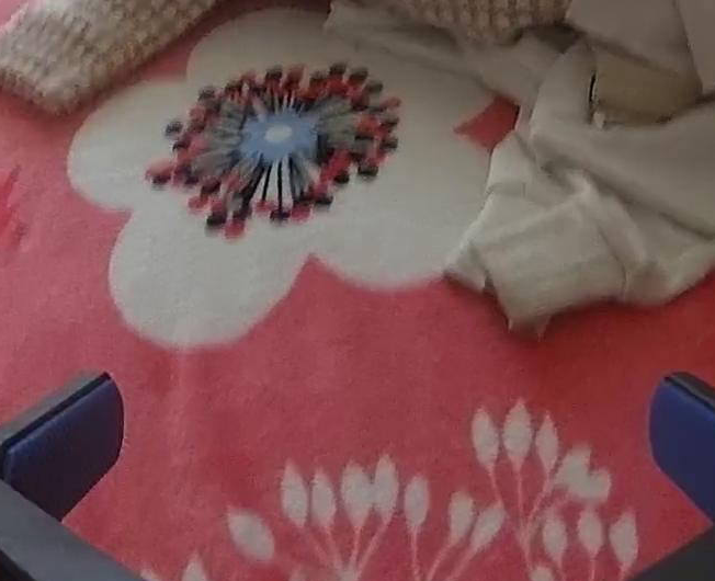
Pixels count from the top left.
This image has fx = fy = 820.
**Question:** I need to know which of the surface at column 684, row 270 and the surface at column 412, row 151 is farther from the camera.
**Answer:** My answer is the surface at column 412, row 151.

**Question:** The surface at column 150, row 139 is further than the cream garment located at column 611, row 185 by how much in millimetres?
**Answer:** 53 millimeters.

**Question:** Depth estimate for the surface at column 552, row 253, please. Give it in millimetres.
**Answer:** 312 millimeters or so.

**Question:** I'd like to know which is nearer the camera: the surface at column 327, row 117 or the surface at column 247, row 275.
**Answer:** Going with the surface at column 247, row 275.

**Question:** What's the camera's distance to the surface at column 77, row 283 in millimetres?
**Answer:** 339 millimeters or so.

